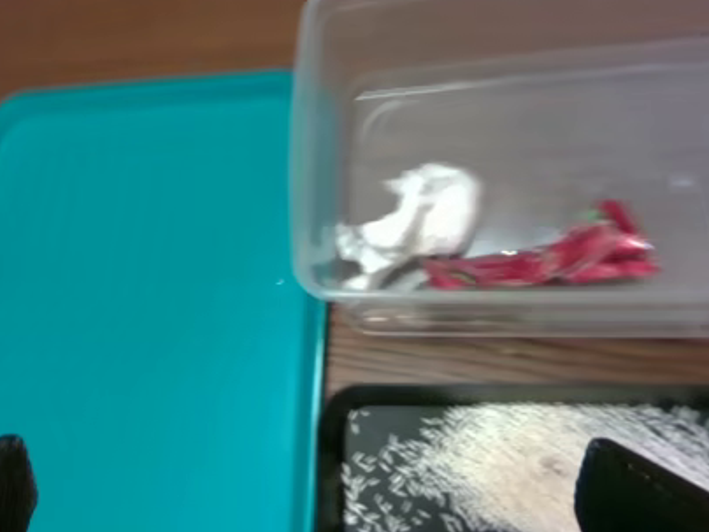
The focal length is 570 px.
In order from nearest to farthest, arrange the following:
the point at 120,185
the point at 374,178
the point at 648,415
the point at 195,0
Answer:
the point at 648,415 < the point at 374,178 < the point at 120,185 < the point at 195,0

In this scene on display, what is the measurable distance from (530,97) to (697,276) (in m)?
0.153

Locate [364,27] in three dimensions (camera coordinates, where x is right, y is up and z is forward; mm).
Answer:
(5, 146, 348)

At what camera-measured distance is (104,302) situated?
1.297ft

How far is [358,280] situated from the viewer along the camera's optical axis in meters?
0.346

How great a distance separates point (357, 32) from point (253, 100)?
0.113 m

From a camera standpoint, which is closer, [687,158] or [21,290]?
[687,158]

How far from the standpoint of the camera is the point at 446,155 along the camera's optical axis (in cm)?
39.2

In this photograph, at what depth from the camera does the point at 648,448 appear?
1.061 feet

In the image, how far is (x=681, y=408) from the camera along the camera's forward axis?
32.7 cm

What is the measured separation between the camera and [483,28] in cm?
36.3

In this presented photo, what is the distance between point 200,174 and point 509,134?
0.221 metres

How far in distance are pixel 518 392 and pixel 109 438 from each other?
0.261 m

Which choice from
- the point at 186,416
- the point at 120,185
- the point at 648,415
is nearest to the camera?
the point at 648,415

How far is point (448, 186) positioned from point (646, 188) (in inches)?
5.04

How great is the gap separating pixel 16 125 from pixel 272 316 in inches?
11.36

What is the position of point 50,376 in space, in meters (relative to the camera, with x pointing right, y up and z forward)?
(-0.215, -0.078, 0.384)

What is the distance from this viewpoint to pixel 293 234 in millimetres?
278

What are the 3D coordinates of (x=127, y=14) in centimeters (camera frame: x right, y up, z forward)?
(-20.1, 22.2, 48.2)

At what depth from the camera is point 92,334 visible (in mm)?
389

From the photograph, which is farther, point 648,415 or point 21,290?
point 21,290

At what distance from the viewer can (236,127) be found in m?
0.427
